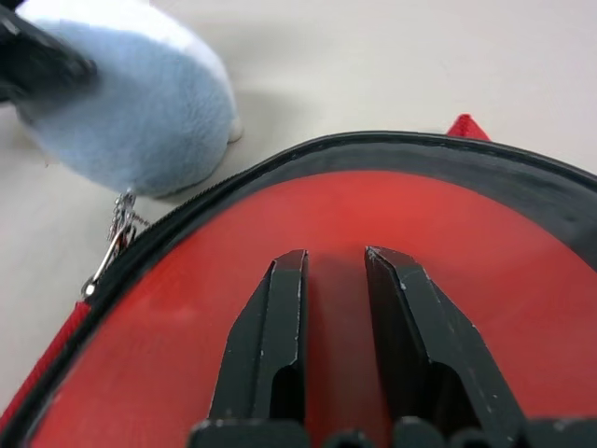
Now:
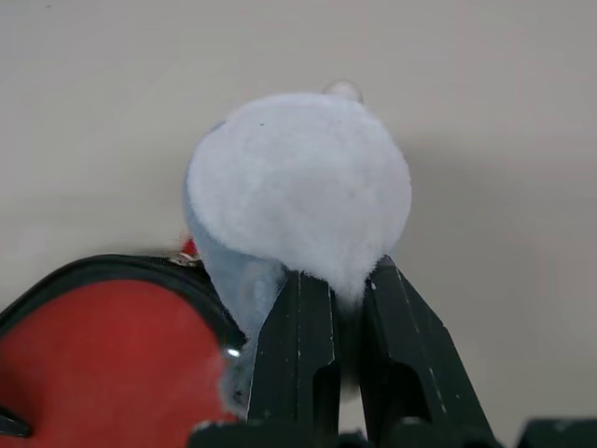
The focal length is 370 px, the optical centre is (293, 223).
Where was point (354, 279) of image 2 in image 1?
moved
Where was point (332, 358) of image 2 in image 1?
on the gripper
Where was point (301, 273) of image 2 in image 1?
moved
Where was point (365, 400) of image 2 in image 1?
on the gripper
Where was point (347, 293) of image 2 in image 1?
moved
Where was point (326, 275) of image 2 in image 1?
moved
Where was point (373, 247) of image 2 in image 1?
moved
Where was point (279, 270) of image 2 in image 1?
moved
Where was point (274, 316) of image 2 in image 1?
on the gripper
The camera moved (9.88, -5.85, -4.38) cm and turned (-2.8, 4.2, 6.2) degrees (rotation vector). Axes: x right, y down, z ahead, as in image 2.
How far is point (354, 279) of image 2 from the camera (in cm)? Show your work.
Same point in image 1: it moved, so can't triangulate
Estimated depth ≈ 7.1 cm
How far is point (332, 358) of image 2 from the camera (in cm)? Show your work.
Same point in image 1: it moves with the camera, so can't triangulate
Estimated depth ≈ 6.1 cm
